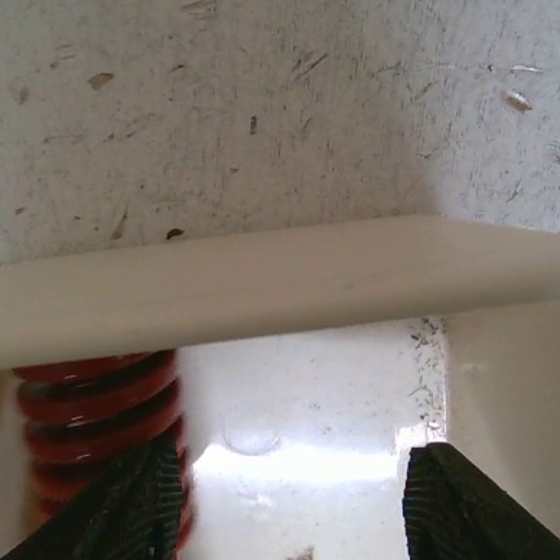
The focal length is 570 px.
Query: Are my finger tips less than 3 inches off from the spring at [98, 394]? True or false?
Result: True
